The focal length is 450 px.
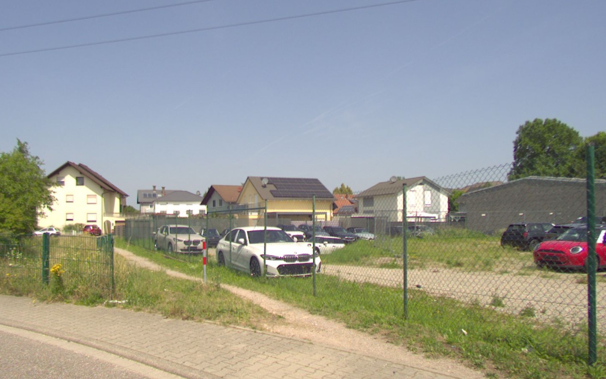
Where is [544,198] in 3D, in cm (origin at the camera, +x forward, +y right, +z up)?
(4062, 2028, -80)

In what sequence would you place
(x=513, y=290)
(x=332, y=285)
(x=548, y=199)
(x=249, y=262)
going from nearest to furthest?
(x=332, y=285) → (x=513, y=290) → (x=249, y=262) → (x=548, y=199)

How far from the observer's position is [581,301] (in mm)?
9651

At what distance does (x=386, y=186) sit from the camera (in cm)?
6768

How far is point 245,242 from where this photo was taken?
1270cm

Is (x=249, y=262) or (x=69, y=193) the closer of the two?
(x=249, y=262)

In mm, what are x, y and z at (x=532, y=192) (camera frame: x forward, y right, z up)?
(41569, 19818, -274)

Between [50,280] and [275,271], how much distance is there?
208 inches

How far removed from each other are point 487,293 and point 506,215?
119 ft

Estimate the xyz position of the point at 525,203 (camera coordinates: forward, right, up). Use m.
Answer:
(42.18, 19.49, -1.27)

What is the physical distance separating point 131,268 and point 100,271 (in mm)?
2205

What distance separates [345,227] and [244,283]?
37.3 metres

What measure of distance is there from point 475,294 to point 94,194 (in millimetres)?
66758

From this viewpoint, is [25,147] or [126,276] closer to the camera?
[126,276]

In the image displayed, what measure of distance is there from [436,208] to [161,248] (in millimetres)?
47897

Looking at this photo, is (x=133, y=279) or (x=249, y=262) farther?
(x=249, y=262)

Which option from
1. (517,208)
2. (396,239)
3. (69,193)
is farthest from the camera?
(69,193)

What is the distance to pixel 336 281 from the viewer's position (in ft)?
37.6

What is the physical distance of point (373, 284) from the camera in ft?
35.6

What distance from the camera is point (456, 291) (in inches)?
428

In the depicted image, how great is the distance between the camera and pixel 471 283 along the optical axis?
488 inches

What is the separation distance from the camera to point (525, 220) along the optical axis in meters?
42.1

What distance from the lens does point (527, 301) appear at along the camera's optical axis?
31.3ft
